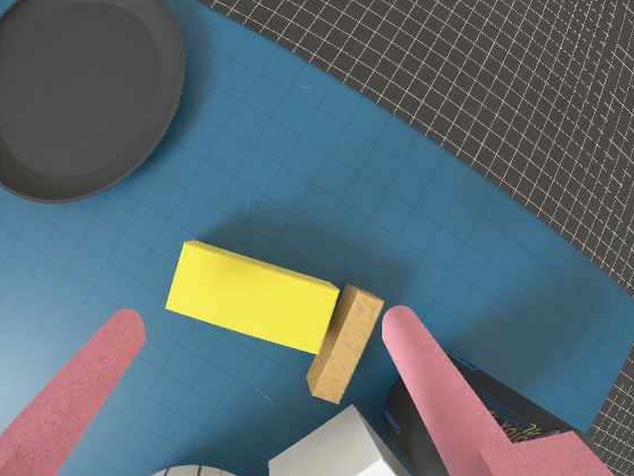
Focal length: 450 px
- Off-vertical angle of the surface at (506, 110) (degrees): 90 deg
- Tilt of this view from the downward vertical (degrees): 7 deg
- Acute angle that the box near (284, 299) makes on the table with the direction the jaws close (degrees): 18 deg
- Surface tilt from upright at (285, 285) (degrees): 90 deg
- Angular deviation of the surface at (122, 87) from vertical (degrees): 90 deg
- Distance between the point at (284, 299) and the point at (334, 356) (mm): 39 millimetres
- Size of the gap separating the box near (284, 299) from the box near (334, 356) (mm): 6 millimetres
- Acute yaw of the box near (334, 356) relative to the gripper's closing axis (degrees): 66 deg
